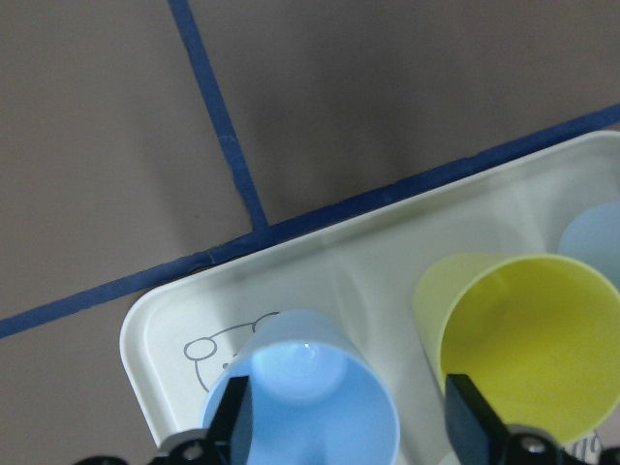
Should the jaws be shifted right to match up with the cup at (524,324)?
Yes
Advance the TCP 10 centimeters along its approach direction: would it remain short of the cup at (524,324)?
No
